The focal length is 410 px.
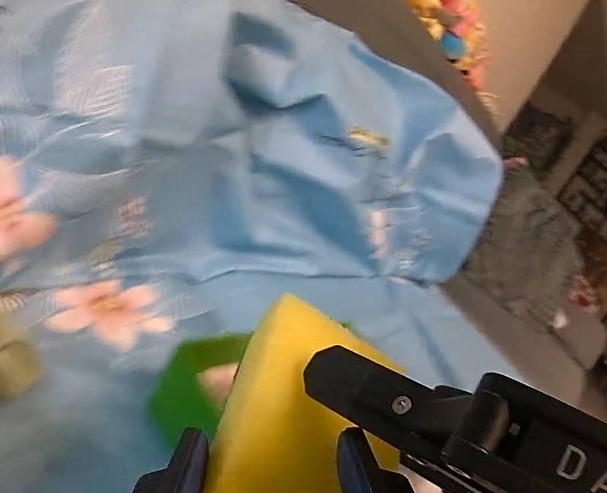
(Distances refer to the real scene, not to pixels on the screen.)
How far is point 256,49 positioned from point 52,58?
0.228 metres

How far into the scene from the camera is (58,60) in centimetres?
23.6

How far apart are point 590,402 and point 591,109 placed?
9.795 ft

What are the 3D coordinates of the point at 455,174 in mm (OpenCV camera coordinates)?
(254, -129, 653)

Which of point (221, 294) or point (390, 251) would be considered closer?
point (221, 294)

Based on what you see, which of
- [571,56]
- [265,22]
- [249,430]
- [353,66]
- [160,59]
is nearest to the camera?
[249,430]

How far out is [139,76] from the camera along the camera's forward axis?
11.05 inches

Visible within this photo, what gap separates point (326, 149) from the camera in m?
0.485

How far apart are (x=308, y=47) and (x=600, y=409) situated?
3.658 meters

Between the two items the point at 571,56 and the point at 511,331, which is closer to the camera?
the point at 511,331

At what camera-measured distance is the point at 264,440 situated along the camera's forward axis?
106 mm

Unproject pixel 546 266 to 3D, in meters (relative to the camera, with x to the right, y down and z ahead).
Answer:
(0.795, 0.026, 1.177)

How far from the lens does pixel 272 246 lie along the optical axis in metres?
0.514

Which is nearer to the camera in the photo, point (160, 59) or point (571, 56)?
point (160, 59)

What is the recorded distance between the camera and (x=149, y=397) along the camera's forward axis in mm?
270

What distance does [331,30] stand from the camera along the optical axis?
1.901ft

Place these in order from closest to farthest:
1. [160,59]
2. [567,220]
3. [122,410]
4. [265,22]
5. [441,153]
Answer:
[122,410], [160,59], [265,22], [441,153], [567,220]

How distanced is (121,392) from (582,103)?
191.76 inches

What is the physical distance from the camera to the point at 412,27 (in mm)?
778

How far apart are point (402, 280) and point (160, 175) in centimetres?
54.9

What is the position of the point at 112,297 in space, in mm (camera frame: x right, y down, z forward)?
(-174, 42, 343)

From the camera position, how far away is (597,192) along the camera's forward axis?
3.622 metres

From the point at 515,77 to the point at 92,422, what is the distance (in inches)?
76.56
